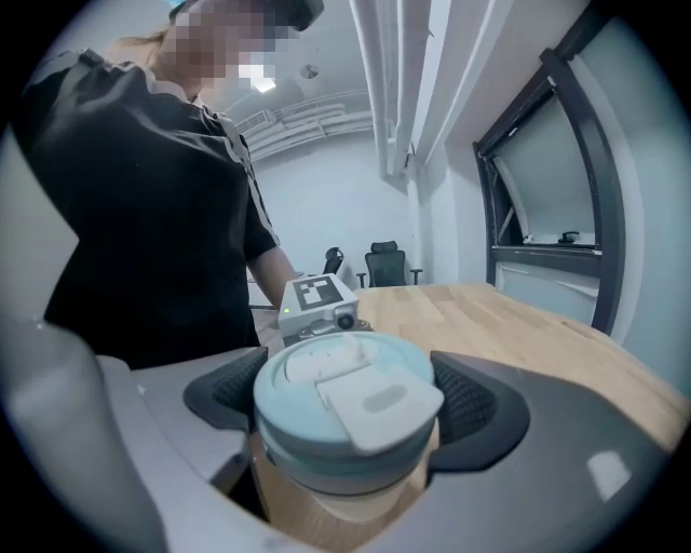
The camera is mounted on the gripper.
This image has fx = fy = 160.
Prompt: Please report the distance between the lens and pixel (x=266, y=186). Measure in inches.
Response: 98.9 in.

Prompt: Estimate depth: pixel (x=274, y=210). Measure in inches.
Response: 99.9 in.

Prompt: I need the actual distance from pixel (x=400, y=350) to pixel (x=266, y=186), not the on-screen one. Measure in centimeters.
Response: 326.0 cm.

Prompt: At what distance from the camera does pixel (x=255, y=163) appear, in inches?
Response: 97.9 in.

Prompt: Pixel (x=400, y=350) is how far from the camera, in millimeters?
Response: 98 mm.

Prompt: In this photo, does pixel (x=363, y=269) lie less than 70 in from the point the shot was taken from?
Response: No.

